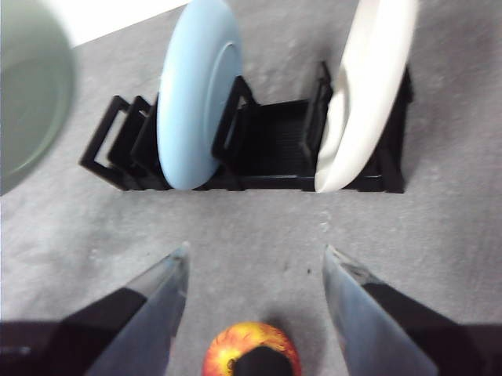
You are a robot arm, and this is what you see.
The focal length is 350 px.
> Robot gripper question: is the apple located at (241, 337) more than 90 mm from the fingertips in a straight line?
Yes.
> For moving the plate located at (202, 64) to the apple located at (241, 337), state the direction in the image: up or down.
down
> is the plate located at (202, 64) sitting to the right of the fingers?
No.
